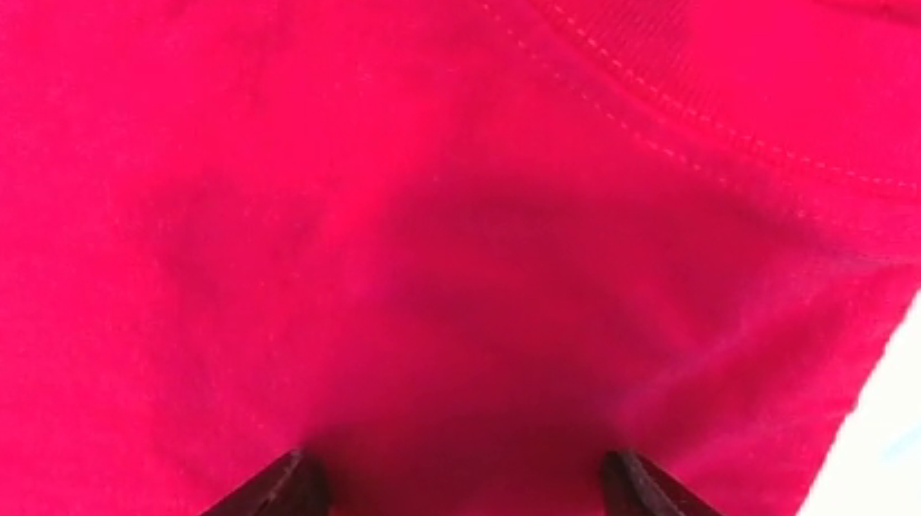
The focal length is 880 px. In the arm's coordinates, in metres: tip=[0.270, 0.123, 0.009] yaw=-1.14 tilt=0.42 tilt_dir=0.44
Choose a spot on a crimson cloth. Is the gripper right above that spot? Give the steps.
Crimson cloth: pixel (454, 155)
Where the gripper would land: (461, 470)
Offset right in the picture ≈ 0.000 m
Offset up in the picture ≈ 0.054 m
Picture right, in the arm's axes = (cos(yaw), sin(yaw)) = (cos(-1.14), sin(-1.14)) = (0.418, -0.909)
Picture up, in the arm's axes = (-sin(yaw), cos(yaw)) = (0.909, 0.418)
Move = offset right × picture right + offset up × picture up = 0.000 × (0.418, -0.909) + 0.054 × (0.909, 0.418) = (0.049, 0.023) m
Target = tip + move = (0.270, 0.123) + (0.049, 0.023) = (0.319, 0.146) m
Length of the move = √(0.049² + 0.023²) = 0.054 m
Lined up (within 0.02 m)? 0.054 ≥ 0.02, so no
